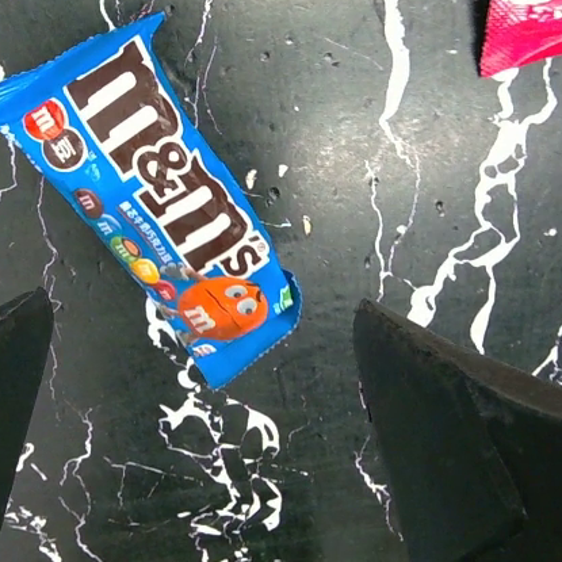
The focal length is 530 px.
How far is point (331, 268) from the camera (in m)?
0.210
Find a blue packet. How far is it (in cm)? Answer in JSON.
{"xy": [99, 121], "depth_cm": 15.6}
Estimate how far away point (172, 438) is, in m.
0.241
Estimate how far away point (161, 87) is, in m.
0.153
